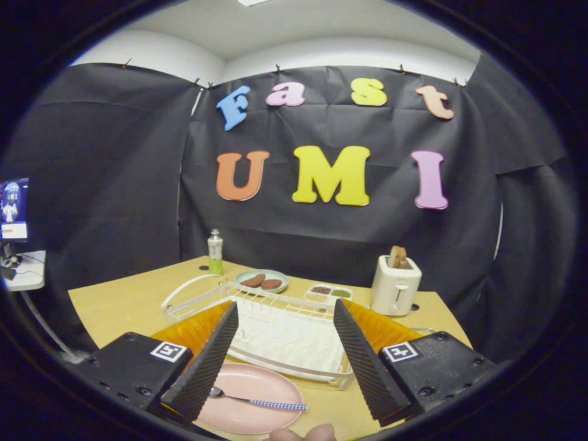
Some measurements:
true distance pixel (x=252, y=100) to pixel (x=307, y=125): 420mm.
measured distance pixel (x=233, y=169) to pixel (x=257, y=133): 255mm.
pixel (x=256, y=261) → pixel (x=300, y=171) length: 545mm.
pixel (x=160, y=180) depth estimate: 936mm.
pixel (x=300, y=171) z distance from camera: 885mm.
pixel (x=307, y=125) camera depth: 859mm.
